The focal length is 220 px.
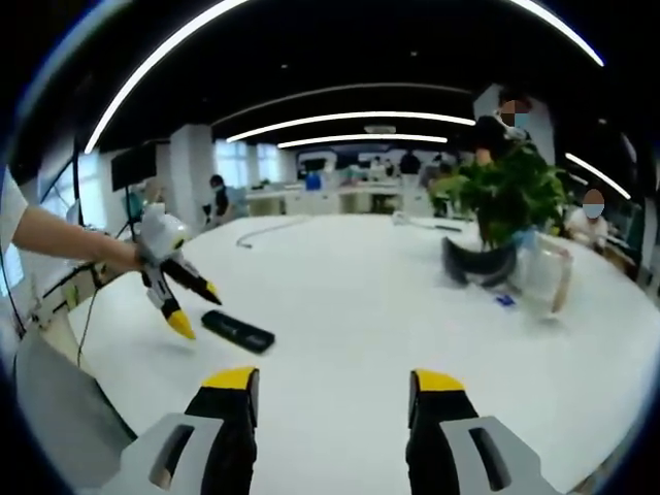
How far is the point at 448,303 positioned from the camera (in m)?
0.348

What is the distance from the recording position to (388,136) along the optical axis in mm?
4531

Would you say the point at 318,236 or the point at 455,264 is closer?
the point at 455,264

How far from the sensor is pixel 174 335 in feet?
0.961

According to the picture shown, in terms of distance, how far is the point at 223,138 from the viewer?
406.6 centimetres

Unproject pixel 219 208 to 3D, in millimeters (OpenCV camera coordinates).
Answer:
(-1482, -752, 2568)

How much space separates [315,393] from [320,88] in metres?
3.989

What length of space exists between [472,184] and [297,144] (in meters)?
5.754

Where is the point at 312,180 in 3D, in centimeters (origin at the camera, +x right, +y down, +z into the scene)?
(-28.9, -136.3, 334.1)

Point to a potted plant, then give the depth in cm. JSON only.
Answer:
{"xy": [502, 201], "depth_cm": 33.0}

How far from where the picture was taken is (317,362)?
258mm

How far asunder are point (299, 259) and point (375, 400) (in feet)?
1.433

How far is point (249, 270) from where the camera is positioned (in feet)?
1.752

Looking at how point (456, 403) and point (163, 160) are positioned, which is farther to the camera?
point (163, 160)

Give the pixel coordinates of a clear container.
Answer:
[543,284]

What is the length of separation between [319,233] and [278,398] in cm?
66.5

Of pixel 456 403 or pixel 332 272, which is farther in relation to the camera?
pixel 332 272

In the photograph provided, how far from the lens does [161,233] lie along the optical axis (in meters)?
0.240

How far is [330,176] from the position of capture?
3.195m
